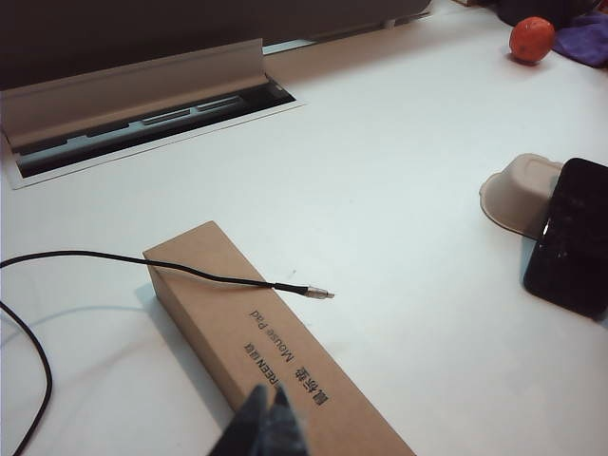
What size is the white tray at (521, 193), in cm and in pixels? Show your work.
True span ~ 10.0 cm
Edges: (504, 228), (529, 152)
Span in the image = sqrt((529 - 504)**2 + (228 - 152)**2) = 80 px
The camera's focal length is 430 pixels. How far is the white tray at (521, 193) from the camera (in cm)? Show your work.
Depth = focal length * true span / span in the image = 430 * 10.0 / 80 = 53.8 cm
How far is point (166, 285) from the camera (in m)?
0.341
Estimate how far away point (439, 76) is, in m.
0.762
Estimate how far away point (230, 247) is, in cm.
37.0
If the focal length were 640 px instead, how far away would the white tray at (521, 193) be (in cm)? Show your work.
Depth = focal length * true span / span in the image = 640 * 10.0 / 80 = 80.0 cm
